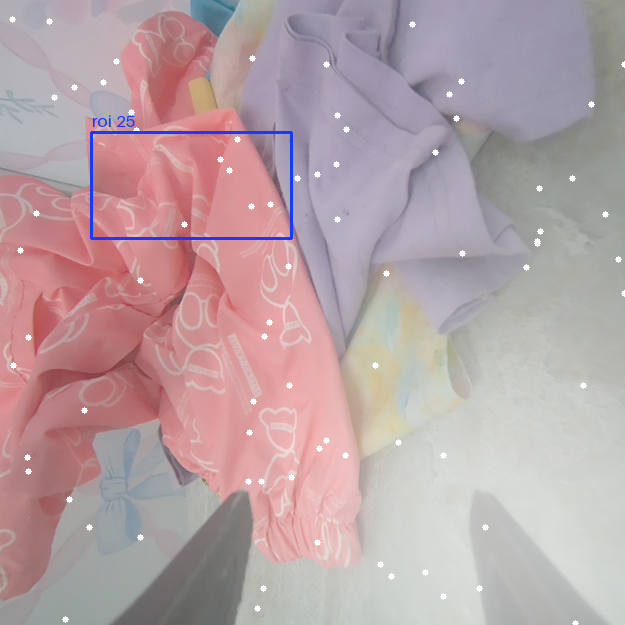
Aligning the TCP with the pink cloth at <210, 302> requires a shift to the left.
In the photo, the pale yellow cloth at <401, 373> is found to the right of the gripper.
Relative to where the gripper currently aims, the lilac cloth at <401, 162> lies 20 mm to the right and 73 mm up.
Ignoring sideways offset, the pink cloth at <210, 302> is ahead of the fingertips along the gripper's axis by 161 mm.
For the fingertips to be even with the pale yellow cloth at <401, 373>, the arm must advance 89 mm.
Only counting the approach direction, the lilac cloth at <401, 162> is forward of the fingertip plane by 107 mm.
